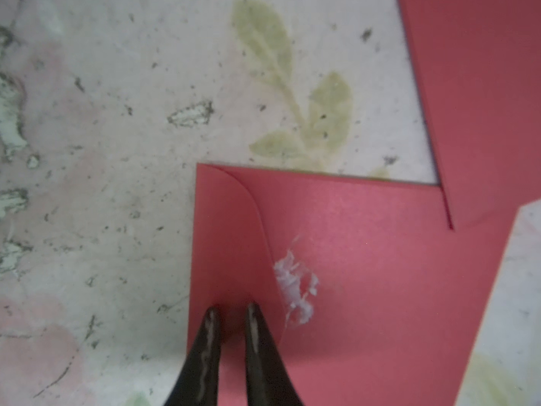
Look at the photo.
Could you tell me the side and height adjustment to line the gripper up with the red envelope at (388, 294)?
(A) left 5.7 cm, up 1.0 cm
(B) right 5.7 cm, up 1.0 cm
(B) right 5.7 cm, up 1.0 cm
